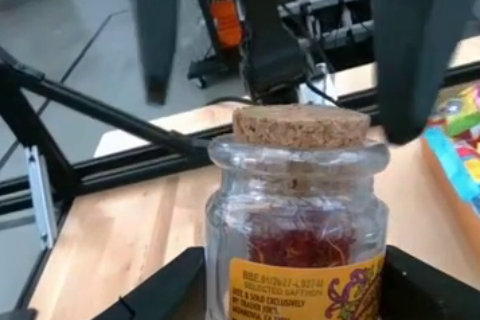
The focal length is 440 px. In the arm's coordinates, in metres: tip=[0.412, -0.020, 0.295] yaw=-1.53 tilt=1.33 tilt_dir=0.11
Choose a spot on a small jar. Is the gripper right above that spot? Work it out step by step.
Small jar: pixel (296, 214)
Going straight down, the gripper lands at: (288, 264)
Error right in the image: about 0.007 m
Error up in the image: about -0.012 m, after correcting for the viewing angle (in raw pixels, the point is above the landing spot)
Image right, in the arm's axes = (cos(yaw), sin(yaw)) = (cos(-1.53), sin(-1.53)) = (0.041, -0.999)
Image up, in the arm's axes = (-sin(yaw), cos(yaw)) = (0.999, 0.041)
Move = error right * image right + error up * image up = 0.007 * (0.041, -0.999) + (-0.012) * (0.999, 0.041) = (-0.012, -0.007) m
New position = tip + move = (0.412, -0.020) + (-0.012, -0.007) = (0.400, -0.027) m
Length of the move = sqrt((-0.012)^2 + (-0.007)^2) = 0.014 m
Lined up (within 0.02 m)? 0.014 < 0.02, so yes
